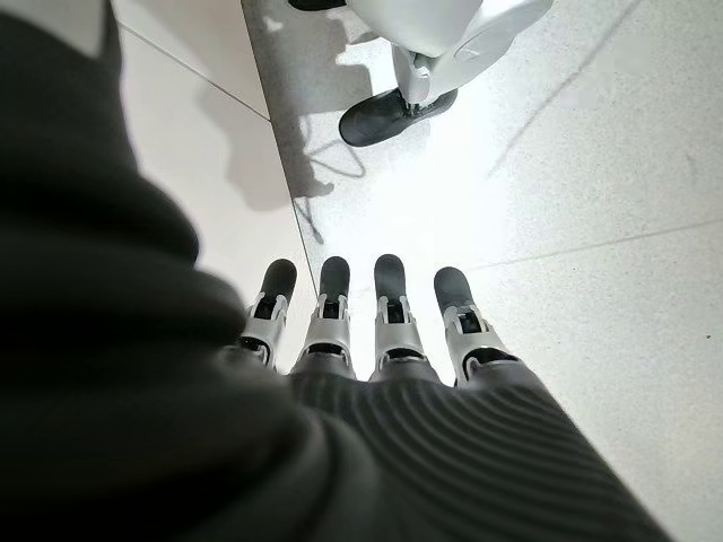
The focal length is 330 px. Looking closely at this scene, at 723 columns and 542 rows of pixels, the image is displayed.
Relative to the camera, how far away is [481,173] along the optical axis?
52.3cm

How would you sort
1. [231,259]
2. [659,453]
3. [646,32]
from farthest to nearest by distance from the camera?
[659,453] → [646,32] → [231,259]

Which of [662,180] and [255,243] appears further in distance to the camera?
[662,180]

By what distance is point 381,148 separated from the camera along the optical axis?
53.0 cm

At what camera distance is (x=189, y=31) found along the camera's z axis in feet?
0.925

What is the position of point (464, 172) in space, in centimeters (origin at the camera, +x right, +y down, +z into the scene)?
(20.5, -15.9, 52.5)

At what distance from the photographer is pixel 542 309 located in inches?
22.02

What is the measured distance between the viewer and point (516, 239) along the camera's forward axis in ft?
1.770

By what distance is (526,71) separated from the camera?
19.20 inches

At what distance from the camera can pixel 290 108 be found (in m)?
0.527

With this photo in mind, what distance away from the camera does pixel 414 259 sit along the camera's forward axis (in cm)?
56.2

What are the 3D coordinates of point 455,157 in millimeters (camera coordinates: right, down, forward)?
(189, -181, 522)

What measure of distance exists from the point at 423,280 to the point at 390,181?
17.3cm

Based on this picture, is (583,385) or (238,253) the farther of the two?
(583,385)

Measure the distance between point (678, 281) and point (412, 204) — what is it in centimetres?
43.2

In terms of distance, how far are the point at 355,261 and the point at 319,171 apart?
0.160 m

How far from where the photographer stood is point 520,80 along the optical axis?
49.1 centimetres

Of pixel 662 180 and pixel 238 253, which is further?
pixel 662 180

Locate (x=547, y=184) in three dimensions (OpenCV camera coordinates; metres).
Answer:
(0.327, -0.137, 0.516)

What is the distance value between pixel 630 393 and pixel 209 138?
2.445ft

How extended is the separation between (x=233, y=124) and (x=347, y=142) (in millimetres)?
231

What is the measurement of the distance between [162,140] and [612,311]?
2.191 feet

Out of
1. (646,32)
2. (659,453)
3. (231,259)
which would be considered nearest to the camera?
(231,259)
